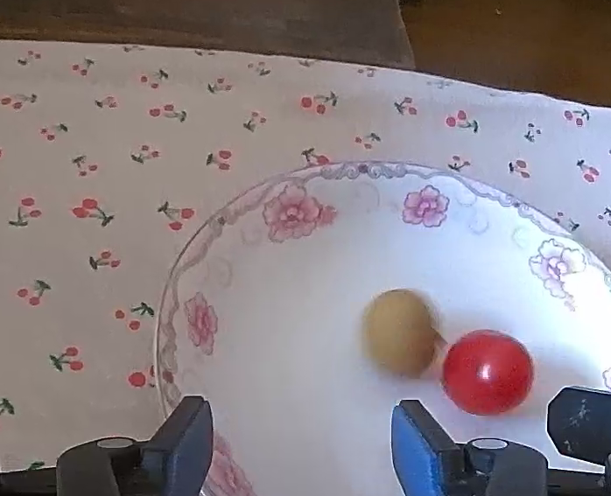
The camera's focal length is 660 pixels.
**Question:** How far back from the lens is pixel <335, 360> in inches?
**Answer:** The depth is 9.3 inches.

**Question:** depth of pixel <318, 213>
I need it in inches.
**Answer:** It's roughly 10.4 inches from the lens.

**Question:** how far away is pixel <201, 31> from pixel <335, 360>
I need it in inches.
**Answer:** It's about 9.2 inches.

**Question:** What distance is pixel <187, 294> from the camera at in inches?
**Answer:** About 8.5 inches from the camera.

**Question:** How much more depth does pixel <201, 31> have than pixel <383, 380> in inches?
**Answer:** I'd say 5.7 inches.

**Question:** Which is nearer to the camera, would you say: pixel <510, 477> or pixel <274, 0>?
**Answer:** Should be pixel <510, 477>.

